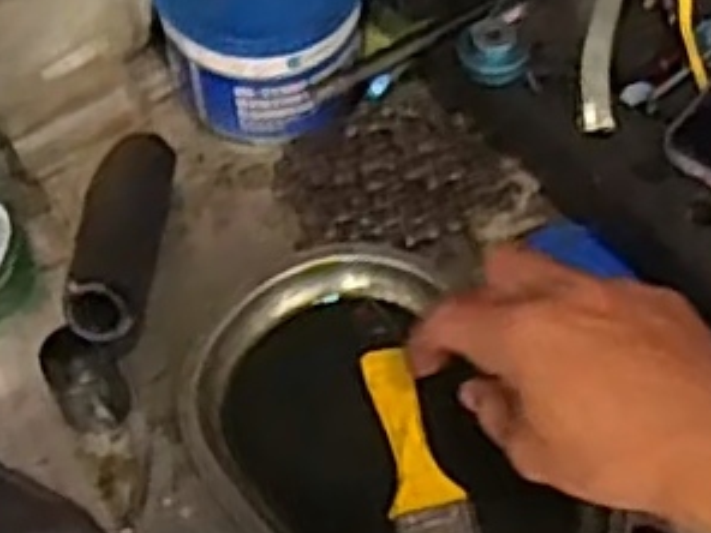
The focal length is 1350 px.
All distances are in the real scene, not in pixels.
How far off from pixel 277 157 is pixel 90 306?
17.0 centimetres

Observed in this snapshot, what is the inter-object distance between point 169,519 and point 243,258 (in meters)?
0.145

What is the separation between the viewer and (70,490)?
0.632 meters

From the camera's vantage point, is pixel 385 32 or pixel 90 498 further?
pixel 385 32

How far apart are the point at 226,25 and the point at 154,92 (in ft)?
0.289

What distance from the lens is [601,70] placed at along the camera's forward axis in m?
0.676

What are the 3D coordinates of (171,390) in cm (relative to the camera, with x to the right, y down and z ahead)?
(-8.7, 5.9, 65.1)

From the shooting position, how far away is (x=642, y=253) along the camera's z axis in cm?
66.3

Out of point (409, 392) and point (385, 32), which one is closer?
point (409, 392)

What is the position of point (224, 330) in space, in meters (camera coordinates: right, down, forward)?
(-0.061, 0.030, 0.640)

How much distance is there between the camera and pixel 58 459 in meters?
0.642

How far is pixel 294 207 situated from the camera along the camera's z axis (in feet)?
2.307

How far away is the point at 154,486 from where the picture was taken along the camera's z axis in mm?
637

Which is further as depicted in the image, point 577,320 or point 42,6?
point 42,6

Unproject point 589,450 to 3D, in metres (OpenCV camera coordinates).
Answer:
(0.086, 0.067, 0.488)

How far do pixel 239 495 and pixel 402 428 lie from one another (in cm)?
8.1

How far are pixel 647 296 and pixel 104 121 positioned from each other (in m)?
0.337

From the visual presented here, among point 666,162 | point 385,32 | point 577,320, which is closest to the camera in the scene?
point 577,320

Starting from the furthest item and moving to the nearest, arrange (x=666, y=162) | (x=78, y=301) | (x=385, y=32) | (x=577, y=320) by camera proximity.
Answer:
(x=385, y=32), (x=666, y=162), (x=78, y=301), (x=577, y=320)

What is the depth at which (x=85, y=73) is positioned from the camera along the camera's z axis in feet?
2.369

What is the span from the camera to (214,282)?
0.692 metres

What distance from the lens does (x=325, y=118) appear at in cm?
69.6

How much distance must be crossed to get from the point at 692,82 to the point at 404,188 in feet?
0.515
